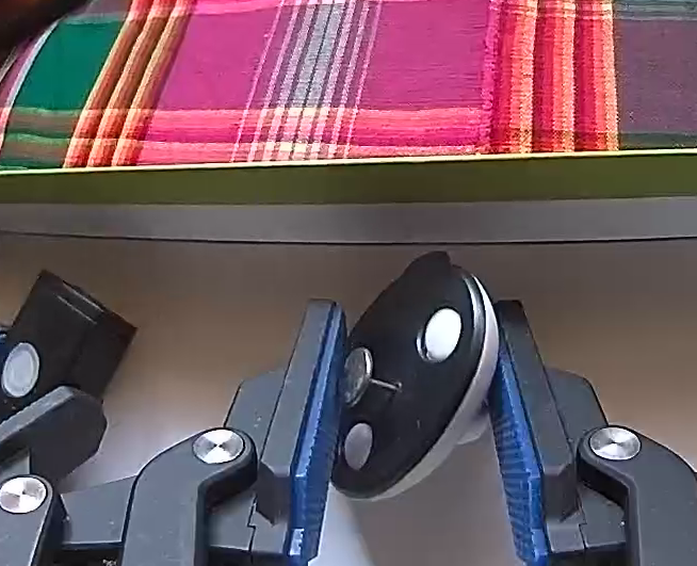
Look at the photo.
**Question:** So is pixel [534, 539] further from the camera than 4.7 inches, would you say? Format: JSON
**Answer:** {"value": false}

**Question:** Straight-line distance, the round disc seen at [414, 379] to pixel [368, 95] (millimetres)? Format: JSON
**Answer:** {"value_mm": 85}

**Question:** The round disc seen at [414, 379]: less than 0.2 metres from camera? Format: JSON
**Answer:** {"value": true}

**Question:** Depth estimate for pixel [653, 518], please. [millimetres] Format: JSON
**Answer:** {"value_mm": 68}

